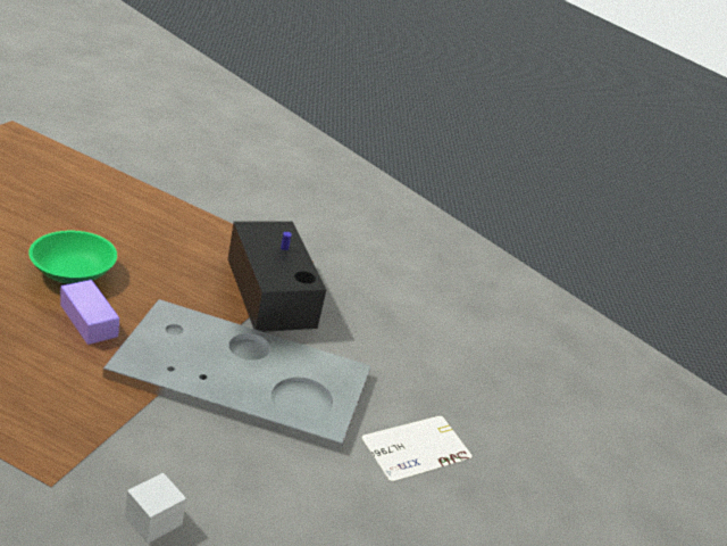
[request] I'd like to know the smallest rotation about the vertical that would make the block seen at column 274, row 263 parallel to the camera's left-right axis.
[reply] approx. 71°
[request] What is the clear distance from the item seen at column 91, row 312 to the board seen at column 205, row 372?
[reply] approx. 1.2 cm
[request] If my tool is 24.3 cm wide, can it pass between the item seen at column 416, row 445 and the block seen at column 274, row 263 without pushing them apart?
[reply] nope
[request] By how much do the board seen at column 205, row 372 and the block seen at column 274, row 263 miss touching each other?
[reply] approx. 0.8 cm
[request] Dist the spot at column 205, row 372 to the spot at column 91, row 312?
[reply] approx. 11.4 cm
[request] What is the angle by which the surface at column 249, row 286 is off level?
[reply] approx. 90°
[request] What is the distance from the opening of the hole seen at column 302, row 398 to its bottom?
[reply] approx. 0.5 cm
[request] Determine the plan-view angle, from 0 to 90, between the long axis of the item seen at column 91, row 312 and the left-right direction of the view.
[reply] approx. 54°
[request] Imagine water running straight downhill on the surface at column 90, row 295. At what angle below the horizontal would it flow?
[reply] approx. 0°
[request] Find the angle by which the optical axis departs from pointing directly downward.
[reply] approx. 56°
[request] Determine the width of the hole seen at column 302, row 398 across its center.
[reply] approx. 5.4 cm
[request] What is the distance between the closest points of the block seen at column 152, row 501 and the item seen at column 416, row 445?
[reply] approx. 17.0 cm
